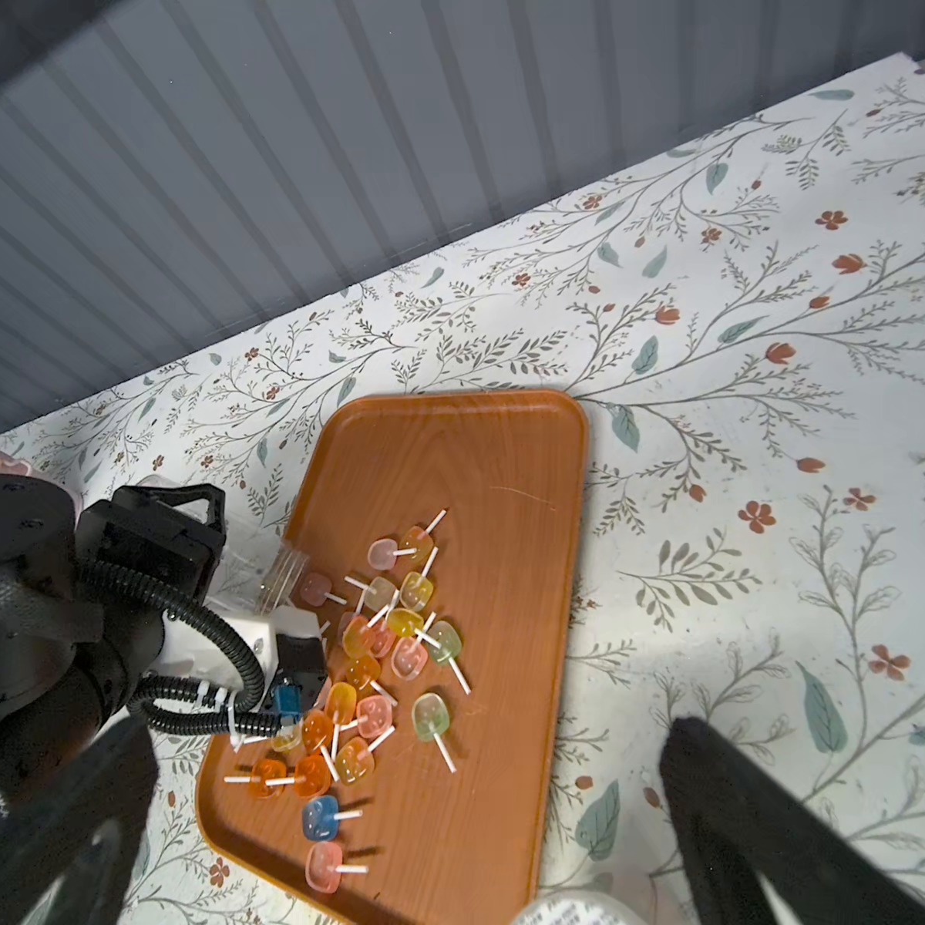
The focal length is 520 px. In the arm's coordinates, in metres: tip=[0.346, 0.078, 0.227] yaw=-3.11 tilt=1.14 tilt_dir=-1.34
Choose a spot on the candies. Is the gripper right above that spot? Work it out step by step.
Candies: pixel (411, 659)
Where the gripper would land: (594, 821)
Offset right in the image ≈ -0.095 m
Offset up in the image ≈ 0.080 m
Image right, in the arm's axes = (cos(yaw), sin(yaw)) = (cos(-3.11), sin(-3.11)) = (-1.000, -0.032)
Image up, in the arm's axes = (-sin(yaw), cos(yaw)) = (0.032, -1.000)
Move = offset right · image right + offset up · image up = -0.095 · (-1.000, -0.032) + 0.080 · (0.032, -1.000) = (0.098, -0.077) m
New position = tip + move = (0.346, 0.078) + (0.098, -0.077) = (0.444, 0.001) m
Distance to move = √(0.098² + (-0.077)²) = 0.125 m
Lined up (within 0.02 m)? 0.125 ≥ 0.02, so no
